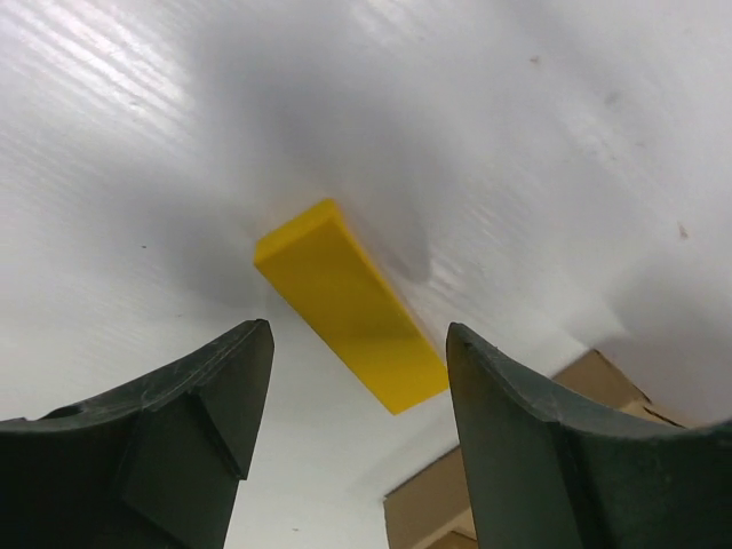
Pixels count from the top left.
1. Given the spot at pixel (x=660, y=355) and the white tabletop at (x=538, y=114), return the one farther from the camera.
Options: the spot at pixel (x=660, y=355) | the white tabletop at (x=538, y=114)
the spot at pixel (x=660, y=355)
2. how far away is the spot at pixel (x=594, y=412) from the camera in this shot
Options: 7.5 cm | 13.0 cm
7.5 cm
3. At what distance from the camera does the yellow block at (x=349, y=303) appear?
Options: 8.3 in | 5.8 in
5.8 in
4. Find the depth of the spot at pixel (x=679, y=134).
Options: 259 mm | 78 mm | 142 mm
142 mm
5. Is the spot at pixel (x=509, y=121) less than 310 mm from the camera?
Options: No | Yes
Yes
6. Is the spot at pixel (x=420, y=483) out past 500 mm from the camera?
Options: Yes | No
No
